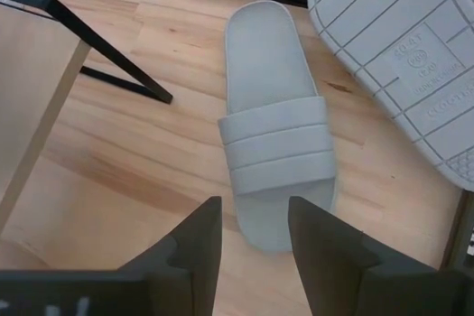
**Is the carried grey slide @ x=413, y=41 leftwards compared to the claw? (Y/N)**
N

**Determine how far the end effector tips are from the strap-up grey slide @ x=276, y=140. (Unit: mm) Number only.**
148

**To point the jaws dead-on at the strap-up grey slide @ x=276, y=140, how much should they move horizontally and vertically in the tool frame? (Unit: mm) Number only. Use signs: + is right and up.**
(27, -21)

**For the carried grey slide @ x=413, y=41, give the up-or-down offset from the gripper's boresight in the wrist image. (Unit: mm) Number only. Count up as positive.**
60

